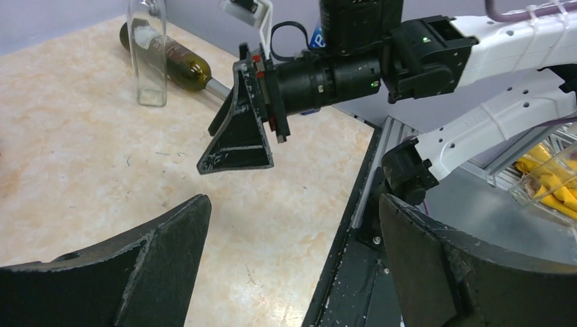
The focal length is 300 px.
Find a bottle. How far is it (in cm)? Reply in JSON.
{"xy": [153, 85], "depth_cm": 54.1}
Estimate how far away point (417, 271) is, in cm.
10.3
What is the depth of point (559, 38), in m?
0.300
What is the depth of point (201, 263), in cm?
41.5
